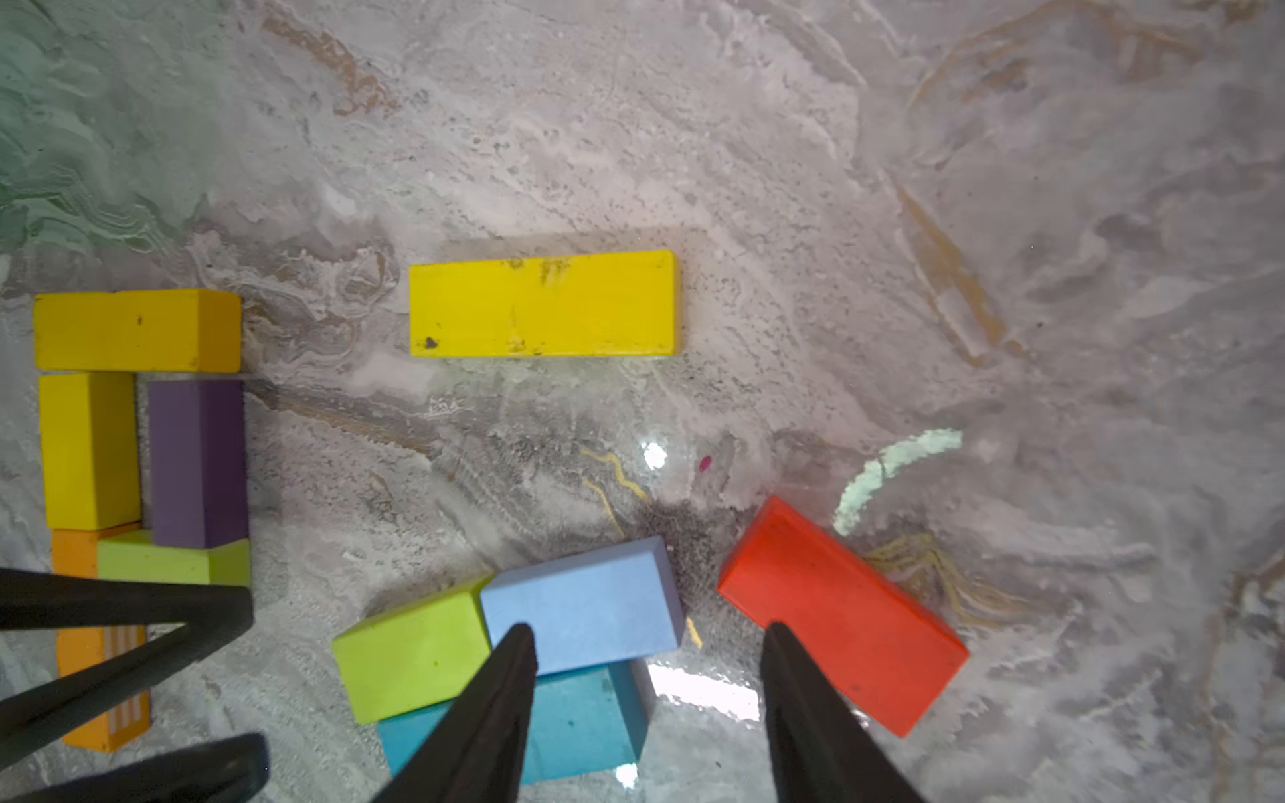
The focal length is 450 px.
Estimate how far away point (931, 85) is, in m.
0.127
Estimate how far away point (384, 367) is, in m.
0.169
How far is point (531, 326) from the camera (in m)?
0.140
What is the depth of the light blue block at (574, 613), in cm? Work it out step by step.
Actual size ≈ 6.2 cm
Opposite edges: (490, 634), (676, 590)
Apparent size = sqrt((676 - 490)^2 + (634 - 590)^2) = 191 px
Distance = focal length * actual size / apparent size = 450 * 6.2 / 191 = 14.6 cm
